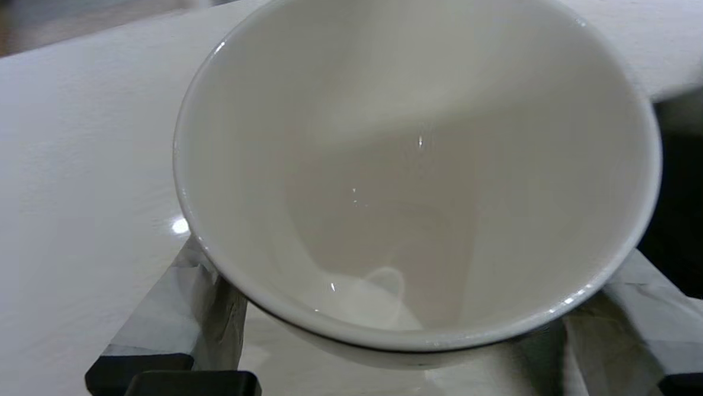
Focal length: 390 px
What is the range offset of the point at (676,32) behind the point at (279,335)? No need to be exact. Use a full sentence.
Behind the point at (279,335), at a greater camera distance, sits the point at (676,32), by 10 centimeters.
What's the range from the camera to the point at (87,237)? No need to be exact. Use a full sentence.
Relative to the camera, the point at (87,237) sits at a depth of 28 centimeters.
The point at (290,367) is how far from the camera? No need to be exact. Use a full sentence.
The estimated depth of the point at (290,367) from the camera is 21 centimeters.
